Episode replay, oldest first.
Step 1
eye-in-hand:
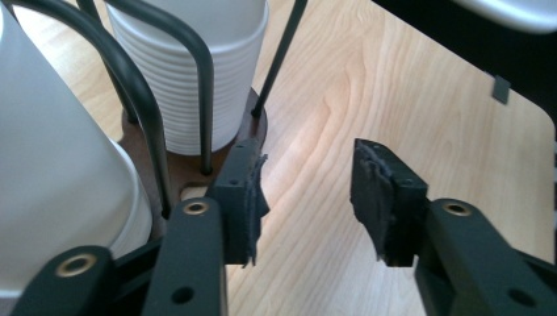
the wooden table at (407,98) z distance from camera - 30.7 cm
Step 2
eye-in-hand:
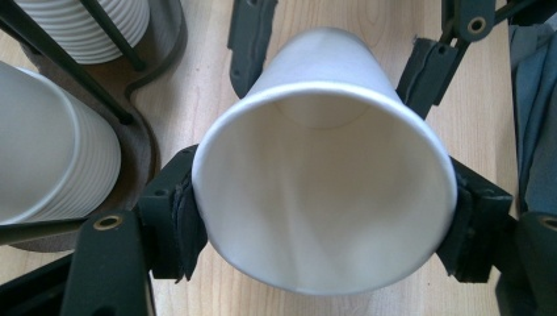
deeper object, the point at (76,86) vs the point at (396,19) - The point at (396,19)
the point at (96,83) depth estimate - 13.9 cm
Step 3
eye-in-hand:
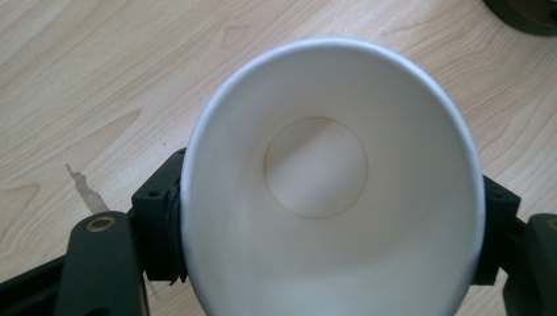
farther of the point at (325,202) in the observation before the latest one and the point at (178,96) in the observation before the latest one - The point at (178,96) in the observation before the latest one
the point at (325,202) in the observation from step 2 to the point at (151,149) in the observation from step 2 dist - 13.0 cm
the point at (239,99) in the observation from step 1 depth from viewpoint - 17.4 cm
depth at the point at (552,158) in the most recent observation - 18.5 cm
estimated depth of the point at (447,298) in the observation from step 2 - 20.0 cm
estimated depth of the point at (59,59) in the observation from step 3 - 17.1 cm
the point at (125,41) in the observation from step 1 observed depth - 13.0 cm
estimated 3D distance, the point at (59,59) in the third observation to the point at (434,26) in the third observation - 23.7 cm
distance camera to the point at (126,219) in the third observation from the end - 12.8 cm
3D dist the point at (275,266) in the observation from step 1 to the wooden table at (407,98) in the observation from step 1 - 22.8 cm
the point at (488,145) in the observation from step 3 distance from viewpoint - 18.3 cm
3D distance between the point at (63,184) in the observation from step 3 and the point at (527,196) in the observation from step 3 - 28.8 cm
